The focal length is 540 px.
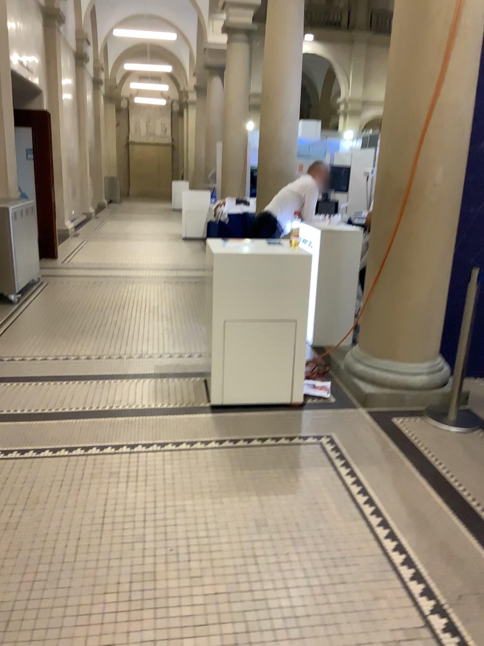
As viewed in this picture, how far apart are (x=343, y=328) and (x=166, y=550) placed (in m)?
2.85

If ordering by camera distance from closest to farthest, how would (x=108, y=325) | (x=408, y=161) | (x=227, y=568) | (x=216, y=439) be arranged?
(x=227, y=568) → (x=216, y=439) → (x=408, y=161) → (x=108, y=325)

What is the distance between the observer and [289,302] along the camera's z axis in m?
3.26

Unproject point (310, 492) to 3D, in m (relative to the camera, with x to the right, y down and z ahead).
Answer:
(0.33, 0.83, 2.55)

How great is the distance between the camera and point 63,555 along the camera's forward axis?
2.08 metres

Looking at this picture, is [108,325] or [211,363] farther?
[108,325]

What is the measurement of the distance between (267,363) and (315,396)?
609 mm

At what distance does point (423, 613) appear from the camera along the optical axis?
186 cm

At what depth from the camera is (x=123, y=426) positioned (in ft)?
10.2

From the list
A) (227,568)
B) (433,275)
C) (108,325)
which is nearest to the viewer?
(227,568)

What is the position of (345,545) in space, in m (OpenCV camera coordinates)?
(0.43, 0.94, 2.21)

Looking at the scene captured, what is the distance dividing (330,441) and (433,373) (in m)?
1.04

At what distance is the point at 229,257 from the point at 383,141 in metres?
1.19

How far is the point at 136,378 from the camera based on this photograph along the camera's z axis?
3.81 meters

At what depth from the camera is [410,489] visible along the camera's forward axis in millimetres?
2619

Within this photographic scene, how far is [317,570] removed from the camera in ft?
6.72

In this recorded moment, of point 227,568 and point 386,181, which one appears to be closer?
point 227,568

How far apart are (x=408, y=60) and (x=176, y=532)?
9.27ft

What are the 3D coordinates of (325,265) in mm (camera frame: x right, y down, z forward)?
(708, -428, 4531)

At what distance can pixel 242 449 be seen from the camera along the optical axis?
293 cm

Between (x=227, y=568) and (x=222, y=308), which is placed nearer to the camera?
(x=227, y=568)

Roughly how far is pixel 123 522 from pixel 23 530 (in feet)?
1.32

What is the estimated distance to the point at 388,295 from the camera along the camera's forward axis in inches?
137
